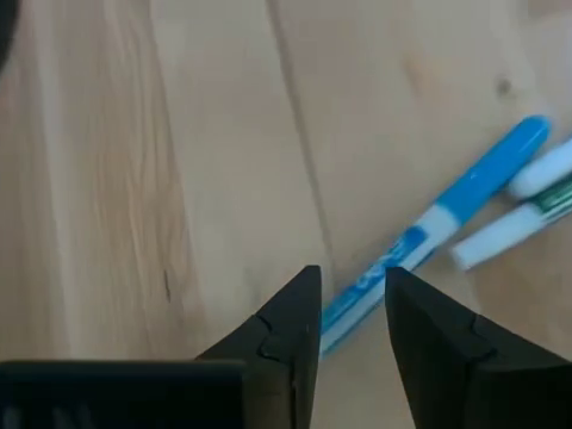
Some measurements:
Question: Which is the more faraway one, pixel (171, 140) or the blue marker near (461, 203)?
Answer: Pixel (171, 140)

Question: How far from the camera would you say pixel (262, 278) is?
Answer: 13.2 cm

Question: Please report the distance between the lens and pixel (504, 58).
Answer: 14.1 cm

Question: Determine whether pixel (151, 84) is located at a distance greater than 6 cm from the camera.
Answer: Yep

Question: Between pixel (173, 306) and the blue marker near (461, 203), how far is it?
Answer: 10.2 cm

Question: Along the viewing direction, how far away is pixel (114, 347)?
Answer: 13.1 cm

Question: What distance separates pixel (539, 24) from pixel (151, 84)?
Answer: 15.2 cm

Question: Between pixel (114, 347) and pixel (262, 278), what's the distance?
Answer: 5.3 cm

